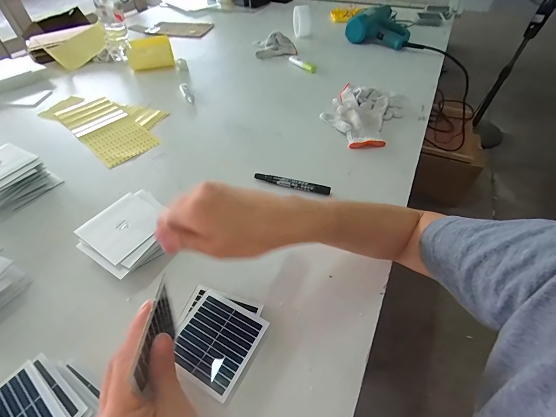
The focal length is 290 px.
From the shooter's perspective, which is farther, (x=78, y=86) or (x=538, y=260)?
(x=78, y=86)

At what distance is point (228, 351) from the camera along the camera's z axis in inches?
12.53

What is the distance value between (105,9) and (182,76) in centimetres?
25.4

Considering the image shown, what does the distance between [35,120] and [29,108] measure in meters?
0.089

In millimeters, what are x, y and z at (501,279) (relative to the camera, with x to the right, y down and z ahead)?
(176, 56, 231)

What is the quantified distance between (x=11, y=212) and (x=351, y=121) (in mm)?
631

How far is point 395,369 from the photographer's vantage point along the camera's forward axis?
3.443ft

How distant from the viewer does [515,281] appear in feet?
0.717

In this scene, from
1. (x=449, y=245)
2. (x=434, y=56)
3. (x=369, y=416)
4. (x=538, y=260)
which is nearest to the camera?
(x=538, y=260)

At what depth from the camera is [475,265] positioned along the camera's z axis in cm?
25.0

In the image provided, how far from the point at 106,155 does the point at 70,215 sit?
0.158m

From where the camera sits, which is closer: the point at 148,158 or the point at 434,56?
the point at 148,158

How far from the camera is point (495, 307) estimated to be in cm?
23.7

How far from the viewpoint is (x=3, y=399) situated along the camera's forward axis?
27.4 centimetres

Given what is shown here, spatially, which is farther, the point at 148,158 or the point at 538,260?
the point at 148,158

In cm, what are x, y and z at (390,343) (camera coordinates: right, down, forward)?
(40.7, 49.0, 106.5)

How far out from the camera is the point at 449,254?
27.5cm

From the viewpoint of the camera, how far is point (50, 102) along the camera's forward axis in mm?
730

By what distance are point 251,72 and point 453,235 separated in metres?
0.715

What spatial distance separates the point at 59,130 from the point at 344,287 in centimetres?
67.3

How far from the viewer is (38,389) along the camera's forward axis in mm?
278

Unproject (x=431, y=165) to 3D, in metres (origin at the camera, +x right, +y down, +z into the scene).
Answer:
(0.689, -0.192, 1.313)

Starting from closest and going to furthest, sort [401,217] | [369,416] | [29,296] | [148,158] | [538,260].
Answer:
[538,260] < [401,217] < [29,296] < [148,158] < [369,416]
